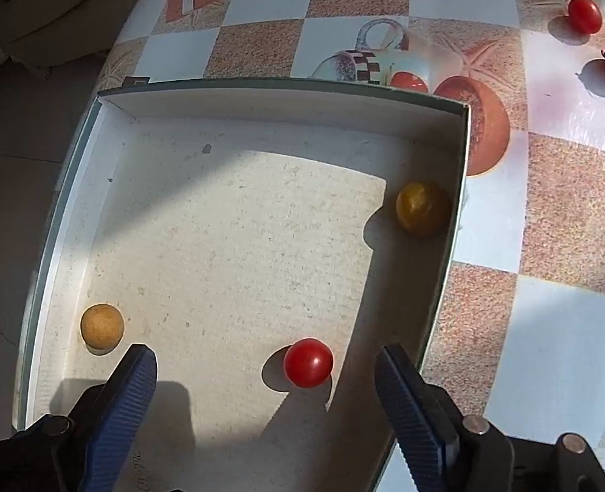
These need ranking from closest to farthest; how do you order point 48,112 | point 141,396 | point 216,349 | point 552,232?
point 141,396, point 552,232, point 216,349, point 48,112

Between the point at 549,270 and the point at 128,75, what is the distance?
28.9 centimetres

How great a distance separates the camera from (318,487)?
0.475 ft

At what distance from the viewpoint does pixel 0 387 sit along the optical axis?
1106 mm

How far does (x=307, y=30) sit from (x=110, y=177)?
0.156 metres

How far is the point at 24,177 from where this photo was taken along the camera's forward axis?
1233mm

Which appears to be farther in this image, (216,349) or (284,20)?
(284,20)

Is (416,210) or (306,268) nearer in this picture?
(416,210)

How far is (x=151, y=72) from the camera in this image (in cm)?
22.9

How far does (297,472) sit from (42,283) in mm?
181

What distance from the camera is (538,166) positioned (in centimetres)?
14.2

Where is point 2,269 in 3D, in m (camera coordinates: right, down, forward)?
(-1.247, 0.092, 1.196)

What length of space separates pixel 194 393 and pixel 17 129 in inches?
73.04

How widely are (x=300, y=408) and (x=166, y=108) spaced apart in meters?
0.179

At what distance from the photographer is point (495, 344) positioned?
13.6 cm

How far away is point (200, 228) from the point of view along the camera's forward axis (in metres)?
0.189

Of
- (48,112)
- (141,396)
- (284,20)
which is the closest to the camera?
(141,396)

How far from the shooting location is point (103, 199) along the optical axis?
21.9 centimetres

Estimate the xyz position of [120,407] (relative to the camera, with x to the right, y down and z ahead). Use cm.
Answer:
(-4.5, 4.1, 7.9)

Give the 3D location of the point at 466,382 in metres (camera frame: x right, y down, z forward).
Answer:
(0.069, 0.056, 0.138)

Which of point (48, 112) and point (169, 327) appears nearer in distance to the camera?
point (169, 327)

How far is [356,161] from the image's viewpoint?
16.9 centimetres

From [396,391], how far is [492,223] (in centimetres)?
8.9
